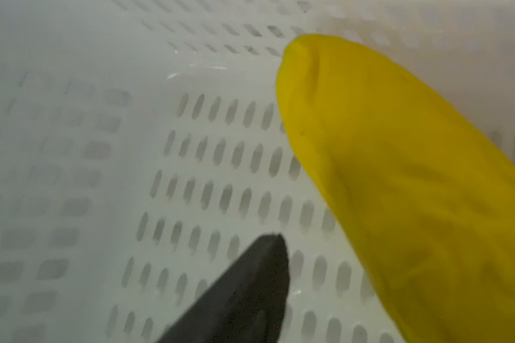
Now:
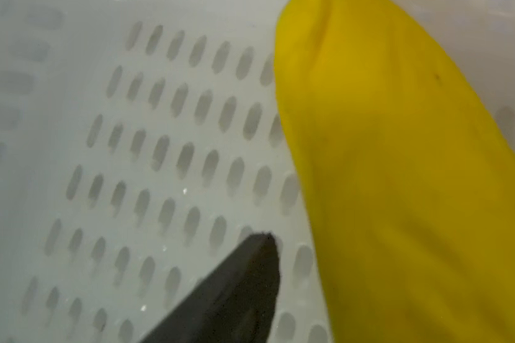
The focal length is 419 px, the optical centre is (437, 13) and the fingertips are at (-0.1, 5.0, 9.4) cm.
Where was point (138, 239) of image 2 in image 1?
[193, 267]
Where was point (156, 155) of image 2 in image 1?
[203, 198]
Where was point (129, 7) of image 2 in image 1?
[178, 83]
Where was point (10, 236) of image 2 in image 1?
[96, 273]
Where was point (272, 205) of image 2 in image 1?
[294, 227]
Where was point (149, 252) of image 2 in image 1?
[202, 276]
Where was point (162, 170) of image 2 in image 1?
[209, 209]
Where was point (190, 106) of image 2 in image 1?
[228, 156]
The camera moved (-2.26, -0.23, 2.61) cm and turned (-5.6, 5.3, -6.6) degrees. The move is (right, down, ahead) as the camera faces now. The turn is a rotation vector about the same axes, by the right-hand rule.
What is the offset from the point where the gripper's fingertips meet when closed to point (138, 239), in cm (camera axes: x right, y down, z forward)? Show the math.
Same point in image 1: (193, 267)
Lens distortion: small, but non-square pixels can throw off triangulation
Depth by eye ≈ 12.8 cm
Right of the camera ≈ -9.1 cm
Down from the camera ≈ 6.5 cm
From the fingertips = (right, down, depth) - fingertips = (-9.1, 6.5, 12.8) - (-0.1, 5.0, 9.4) = (-9.0, 1.5, 3.4) cm
Between the fingers? no
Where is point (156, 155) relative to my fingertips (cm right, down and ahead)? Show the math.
Same point in image 1: (203, 198)
Lens distortion: small, but non-square pixels can throw off triangulation
Depth by eye ≈ 13.5 cm
Right of the camera ≈ -9.1 cm
Down from the camera ≈ 4.3 cm
From the fingertips = (right, down, depth) - fingertips = (-9.1, 4.3, 13.5) - (-0.1, 5.0, 9.4) = (-9.0, -0.7, 4.1) cm
Between the fingers? no
